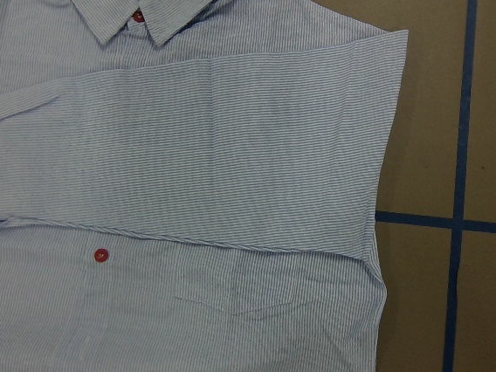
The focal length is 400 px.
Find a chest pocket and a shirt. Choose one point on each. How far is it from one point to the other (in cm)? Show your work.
Chest pocket: at (233, 281), depth ≈ 37.1 cm
Shirt: at (194, 128), depth ≈ 39.0 cm
Difference across the image ≈ 14.8 cm
Depth difference = 39.0 - 37.1 = 1.9 cm
Straight-line distance = sqrt(difference across the image^2 + depth difference^2) = sqrt(14.8^2 + 1.9^2) = 14.9 cm
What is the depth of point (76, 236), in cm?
38.0
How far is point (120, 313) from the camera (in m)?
0.37
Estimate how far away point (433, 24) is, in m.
0.41
